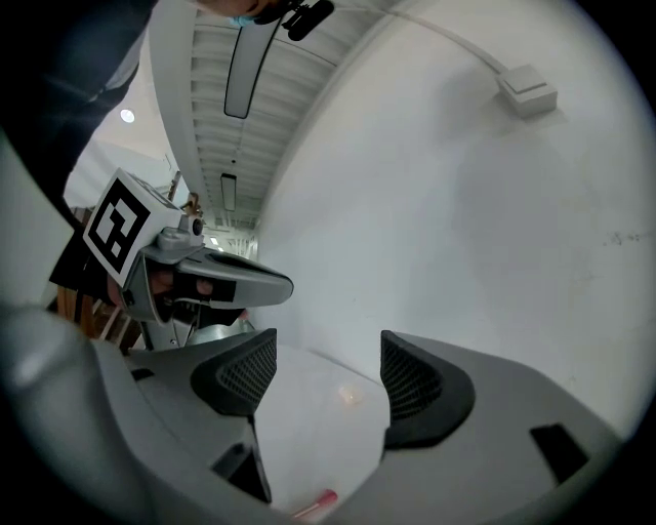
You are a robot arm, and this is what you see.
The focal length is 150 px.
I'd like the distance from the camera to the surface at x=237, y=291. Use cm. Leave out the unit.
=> 11.0
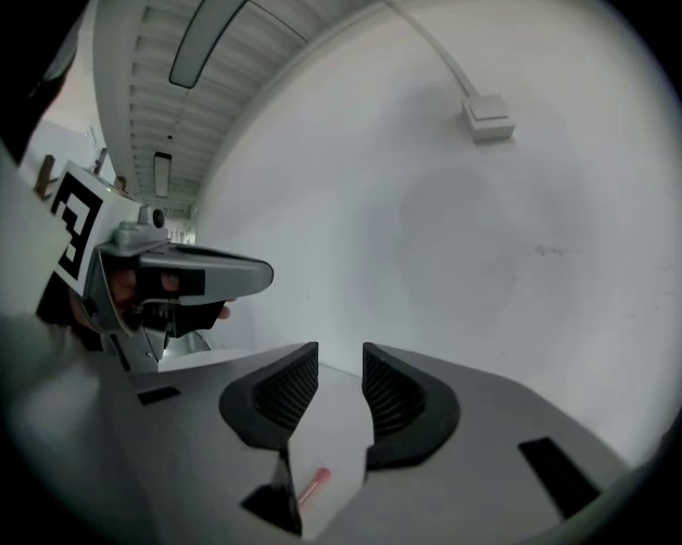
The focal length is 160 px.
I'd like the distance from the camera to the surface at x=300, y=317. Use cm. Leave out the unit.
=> 53.7
